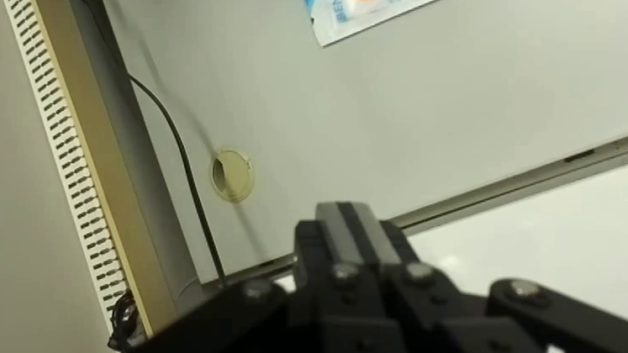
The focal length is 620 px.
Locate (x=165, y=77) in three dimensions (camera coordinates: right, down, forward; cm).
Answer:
(-19.9, -13.3, 80.8)

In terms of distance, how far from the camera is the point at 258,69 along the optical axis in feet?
2.39

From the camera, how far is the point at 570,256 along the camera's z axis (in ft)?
1.46

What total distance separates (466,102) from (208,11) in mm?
342

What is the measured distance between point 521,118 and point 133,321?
0.45m

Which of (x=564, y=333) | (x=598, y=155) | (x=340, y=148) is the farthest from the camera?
(x=340, y=148)

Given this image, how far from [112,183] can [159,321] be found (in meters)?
0.17

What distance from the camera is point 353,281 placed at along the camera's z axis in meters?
0.13

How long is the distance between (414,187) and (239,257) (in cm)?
24.8

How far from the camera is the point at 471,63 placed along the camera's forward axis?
605 millimetres

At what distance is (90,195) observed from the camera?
2.228ft

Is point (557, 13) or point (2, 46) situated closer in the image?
point (557, 13)

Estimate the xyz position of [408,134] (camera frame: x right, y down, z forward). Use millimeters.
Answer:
(93, -42, 640)

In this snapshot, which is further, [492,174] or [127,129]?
[127,129]

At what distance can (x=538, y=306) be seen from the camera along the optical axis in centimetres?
12.4

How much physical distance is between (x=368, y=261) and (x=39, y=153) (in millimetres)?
663

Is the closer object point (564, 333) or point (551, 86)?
point (564, 333)

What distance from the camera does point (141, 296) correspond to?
65.9 cm

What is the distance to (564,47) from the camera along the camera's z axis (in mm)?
564

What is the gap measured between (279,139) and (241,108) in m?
0.07

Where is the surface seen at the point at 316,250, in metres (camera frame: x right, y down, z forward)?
(0.000, 0.018, 0.149)

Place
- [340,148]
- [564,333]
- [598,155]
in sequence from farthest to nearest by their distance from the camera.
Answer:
[340,148], [598,155], [564,333]

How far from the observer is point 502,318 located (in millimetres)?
112
